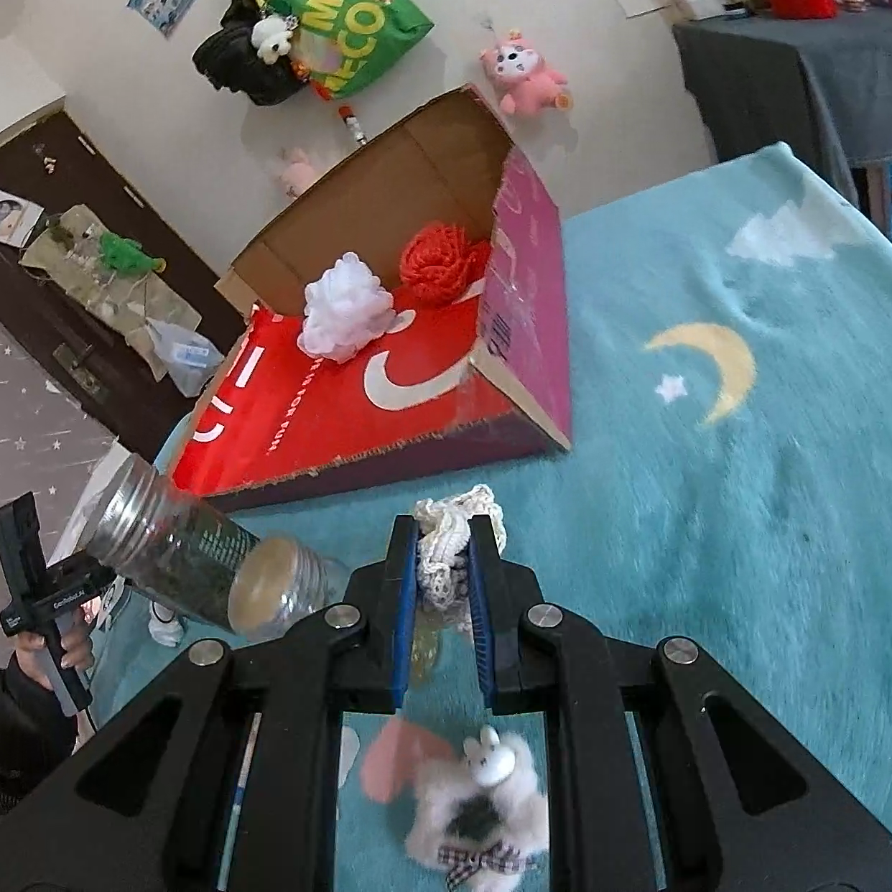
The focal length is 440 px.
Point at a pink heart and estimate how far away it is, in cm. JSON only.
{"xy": [404, 744], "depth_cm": 14.4}
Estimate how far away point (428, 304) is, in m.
0.380
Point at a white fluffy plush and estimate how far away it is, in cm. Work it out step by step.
Location: (348, 313)
Edge pixels: (299, 348), (379, 281)
Apparent size = √((379 − 299)² + (348 − 281)²) = 104 px
Actual size ≈ 9.0 cm
Distance from the camera = focal length × actual size / apparent size = 440 × 9.0 / 104 = 38.1 cm
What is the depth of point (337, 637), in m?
0.069
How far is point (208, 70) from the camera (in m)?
0.771
